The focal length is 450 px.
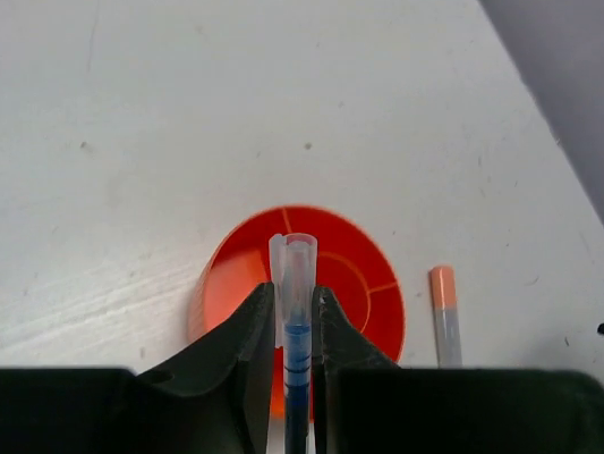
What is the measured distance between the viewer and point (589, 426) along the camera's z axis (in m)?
0.031

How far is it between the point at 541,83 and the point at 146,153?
599 mm

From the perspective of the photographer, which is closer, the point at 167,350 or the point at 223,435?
the point at 223,435

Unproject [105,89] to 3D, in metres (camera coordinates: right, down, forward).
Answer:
(-0.173, -0.122, 0.400)

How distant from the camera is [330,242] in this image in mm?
344

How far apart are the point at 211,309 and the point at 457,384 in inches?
13.08

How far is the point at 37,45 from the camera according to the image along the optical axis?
39.0cm

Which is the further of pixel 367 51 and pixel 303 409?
pixel 367 51

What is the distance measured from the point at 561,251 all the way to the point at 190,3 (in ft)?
1.718

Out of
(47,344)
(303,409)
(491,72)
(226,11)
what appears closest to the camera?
(303,409)

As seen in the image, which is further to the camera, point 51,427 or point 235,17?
point 235,17

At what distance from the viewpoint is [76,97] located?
38.8 cm

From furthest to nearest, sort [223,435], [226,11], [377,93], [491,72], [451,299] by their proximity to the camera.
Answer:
[491,72] > [377,93] > [226,11] > [451,299] > [223,435]

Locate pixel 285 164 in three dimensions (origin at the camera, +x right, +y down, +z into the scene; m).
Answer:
(-0.017, -0.062, 0.444)

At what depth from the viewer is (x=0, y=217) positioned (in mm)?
335

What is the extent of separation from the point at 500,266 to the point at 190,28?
0.423 metres

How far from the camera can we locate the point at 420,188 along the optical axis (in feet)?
1.644

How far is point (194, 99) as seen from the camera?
430 millimetres

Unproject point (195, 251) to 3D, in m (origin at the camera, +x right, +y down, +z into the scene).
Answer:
(-0.091, 0.021, 0.381)

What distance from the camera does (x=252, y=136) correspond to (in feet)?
1.446

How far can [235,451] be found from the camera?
7.2 cm

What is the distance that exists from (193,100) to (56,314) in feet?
0.739

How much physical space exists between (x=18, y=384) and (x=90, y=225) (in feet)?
1.164
